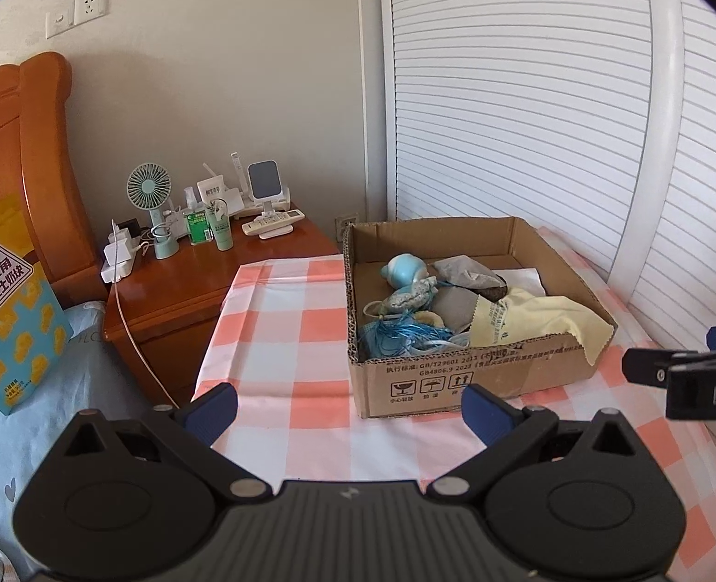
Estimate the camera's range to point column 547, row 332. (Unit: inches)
10.1 inches.
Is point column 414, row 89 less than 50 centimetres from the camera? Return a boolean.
False
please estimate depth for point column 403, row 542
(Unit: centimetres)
4.3 centimetres.
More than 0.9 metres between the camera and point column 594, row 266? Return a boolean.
False
